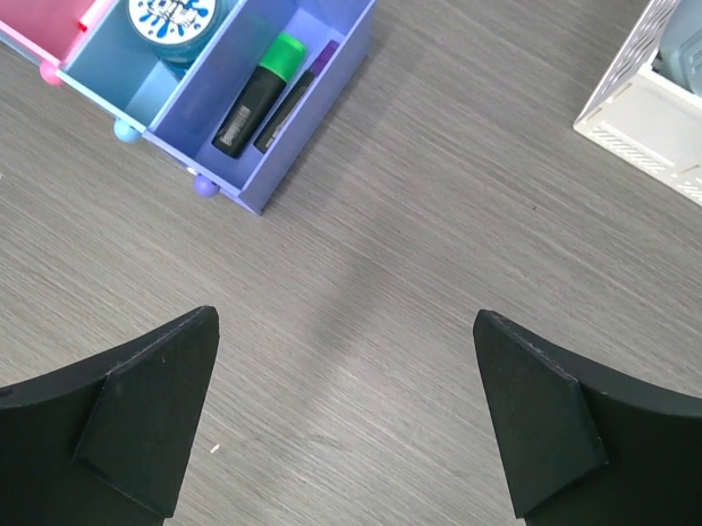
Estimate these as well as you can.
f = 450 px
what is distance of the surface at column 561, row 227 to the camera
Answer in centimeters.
35.1 centimeters
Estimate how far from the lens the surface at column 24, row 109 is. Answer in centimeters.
37.0 centimeters
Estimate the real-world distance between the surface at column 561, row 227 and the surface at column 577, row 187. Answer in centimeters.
3.5 centimeters
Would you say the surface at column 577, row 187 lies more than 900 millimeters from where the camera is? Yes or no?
no
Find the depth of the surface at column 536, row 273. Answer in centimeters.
34.8 centimeters
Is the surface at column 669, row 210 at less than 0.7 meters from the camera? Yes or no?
yes
